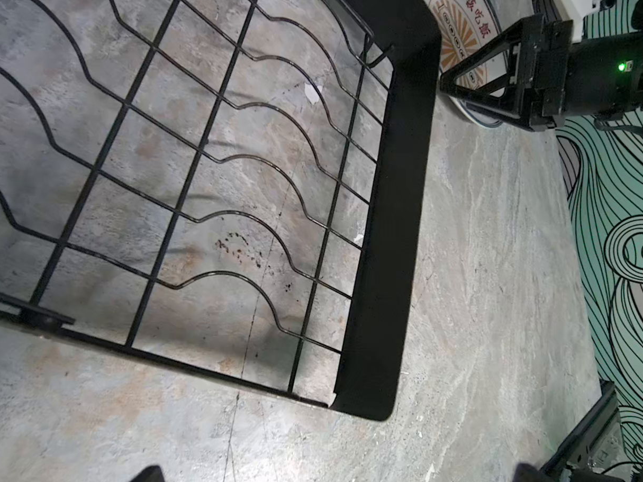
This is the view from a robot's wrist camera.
the spot at (440, 326) observed depth (metres): 0.339
the spot at (362, 33) observed depth (metres): 0.326
the spot at (345, 285) observed depth (metres): 0.268
the spot at (580, 130) observed depth (metres): 0.670
the spot at (283, 32) observed depth (metres): 0.271
the spot at (194, 297) observed depth (metres): 0.201
direct distance the spot at (580, 130)–the spot at (440, 326) (metres): 0.569
